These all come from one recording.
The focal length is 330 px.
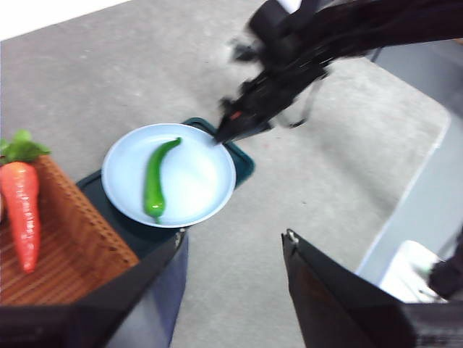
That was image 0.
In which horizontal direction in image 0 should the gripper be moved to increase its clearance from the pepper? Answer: right
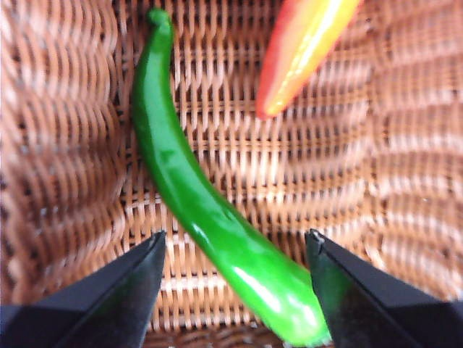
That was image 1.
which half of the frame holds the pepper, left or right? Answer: right
